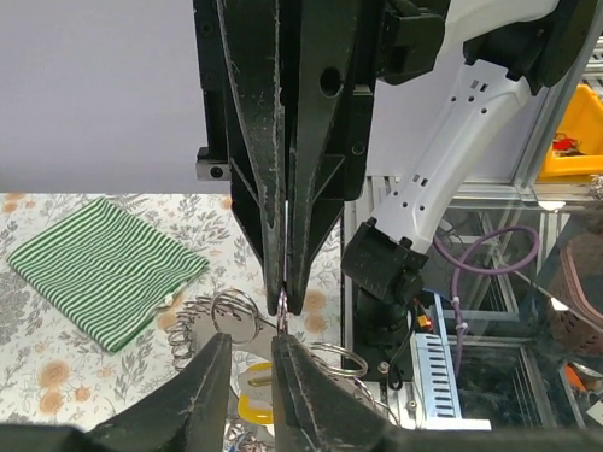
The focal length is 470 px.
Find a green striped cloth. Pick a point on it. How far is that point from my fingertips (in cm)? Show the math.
Where the fingertips would meet: pixel (247, 344), depth ~ 14.9 cm
Green striped cloth: pixel (103, 264), depth ~ 72.1 cm
Forward = object depth - fingertip depth = 72.1 - 14.9 = 57.2 cm
Right of the fingertips ~ -23.7 cm
Down from the fingertips ~ -5.2 cm
Total distance = sqrt(forward**2 + right**2 + down**2) = sqrt(57.2**2 + (-23.7)**2 + (-5.2)**2) = 62.1 cm
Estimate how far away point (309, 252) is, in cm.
18.4
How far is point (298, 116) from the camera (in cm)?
16.2
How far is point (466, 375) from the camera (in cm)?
56.3
